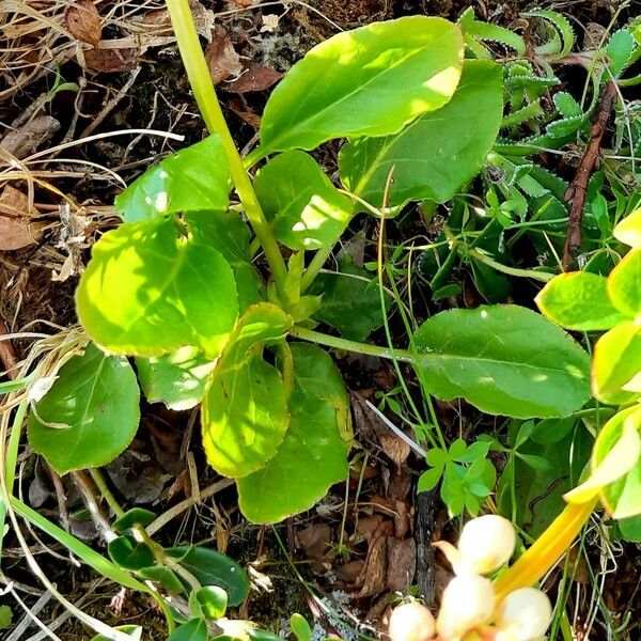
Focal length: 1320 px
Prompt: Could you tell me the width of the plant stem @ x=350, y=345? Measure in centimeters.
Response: 0.2

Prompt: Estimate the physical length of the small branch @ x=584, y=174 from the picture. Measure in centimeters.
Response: 3.9

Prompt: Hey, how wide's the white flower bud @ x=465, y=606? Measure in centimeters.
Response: 0.8

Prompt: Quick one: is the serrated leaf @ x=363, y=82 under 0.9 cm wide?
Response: No.

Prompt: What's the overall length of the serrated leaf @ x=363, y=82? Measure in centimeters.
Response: 3.9

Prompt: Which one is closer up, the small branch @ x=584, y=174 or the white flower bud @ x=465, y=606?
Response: white flower bud

